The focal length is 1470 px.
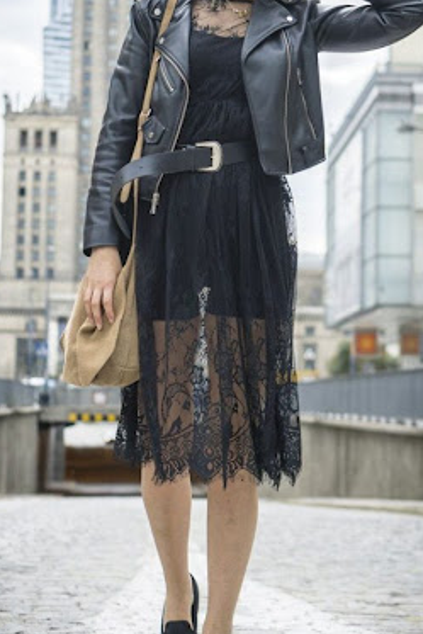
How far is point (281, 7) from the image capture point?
13.7 ft

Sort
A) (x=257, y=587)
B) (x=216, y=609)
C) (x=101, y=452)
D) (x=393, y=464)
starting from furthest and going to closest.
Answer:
(x=101, y=452) > (x=393, y=464) > (x=257, y=587) > (x=216, y=609)

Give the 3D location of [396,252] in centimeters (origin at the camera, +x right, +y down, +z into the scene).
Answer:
(719, -251, 5717)

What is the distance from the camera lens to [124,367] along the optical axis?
13.4 feet

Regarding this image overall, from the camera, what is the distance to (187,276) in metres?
4.05

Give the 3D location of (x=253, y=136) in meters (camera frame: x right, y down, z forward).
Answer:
(0.12, -0.51, 4.14)

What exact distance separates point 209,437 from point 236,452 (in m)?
0.09

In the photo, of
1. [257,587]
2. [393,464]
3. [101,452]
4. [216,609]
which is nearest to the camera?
[216,609]

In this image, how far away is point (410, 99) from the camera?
2305 inches

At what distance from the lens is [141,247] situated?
414 centimetres

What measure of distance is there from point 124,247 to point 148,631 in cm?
152

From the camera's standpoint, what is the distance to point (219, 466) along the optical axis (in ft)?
13.1

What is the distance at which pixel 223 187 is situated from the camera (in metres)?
4.09

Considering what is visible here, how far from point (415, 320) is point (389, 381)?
32.7 metres

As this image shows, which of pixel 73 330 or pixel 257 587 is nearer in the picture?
pixel 73 330

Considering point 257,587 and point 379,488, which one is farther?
point 379,488

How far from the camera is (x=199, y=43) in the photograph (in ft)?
13.6

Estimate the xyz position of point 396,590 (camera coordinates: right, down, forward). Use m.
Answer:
(0.86, 1.26, 6.89)

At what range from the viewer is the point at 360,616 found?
5.77 metres

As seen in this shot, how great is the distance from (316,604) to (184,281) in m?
2.58

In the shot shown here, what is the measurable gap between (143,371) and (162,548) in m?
0.51

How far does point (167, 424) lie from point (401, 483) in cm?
2252

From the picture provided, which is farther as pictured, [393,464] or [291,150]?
[393,464]
